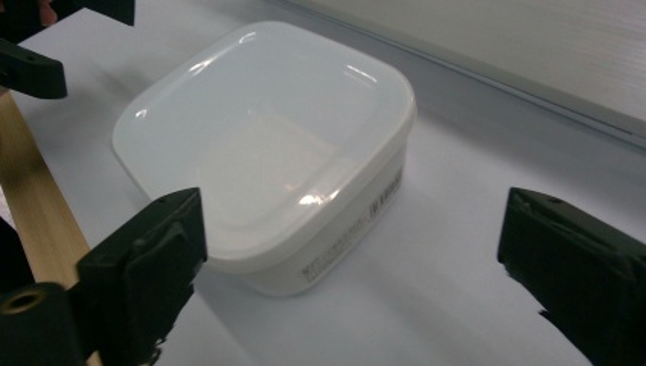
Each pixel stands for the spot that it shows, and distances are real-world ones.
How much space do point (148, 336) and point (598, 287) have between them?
0.087m

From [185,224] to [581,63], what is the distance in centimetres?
22.9

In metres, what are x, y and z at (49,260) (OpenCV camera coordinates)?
(-0.172, 0.049, 0.207)

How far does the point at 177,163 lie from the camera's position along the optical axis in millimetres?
141

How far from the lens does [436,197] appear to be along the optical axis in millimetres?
180

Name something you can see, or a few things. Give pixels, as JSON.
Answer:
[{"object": "box", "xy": [267, 153]}]

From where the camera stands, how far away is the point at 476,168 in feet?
0.608

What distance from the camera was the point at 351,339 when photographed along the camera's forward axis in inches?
5.92

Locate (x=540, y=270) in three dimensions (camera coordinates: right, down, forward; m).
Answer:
(0.050, 0.020, 0.076)

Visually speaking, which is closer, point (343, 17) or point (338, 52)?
point (338, 52)

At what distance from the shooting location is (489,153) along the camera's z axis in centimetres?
18.9

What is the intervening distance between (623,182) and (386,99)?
133 millimetres

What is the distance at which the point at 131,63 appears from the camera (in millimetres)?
315

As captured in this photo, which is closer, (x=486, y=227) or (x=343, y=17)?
(x=486, y=227)

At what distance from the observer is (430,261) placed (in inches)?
6.39

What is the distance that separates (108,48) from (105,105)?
0.318 feet

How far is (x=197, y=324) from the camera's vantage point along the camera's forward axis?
0.168m
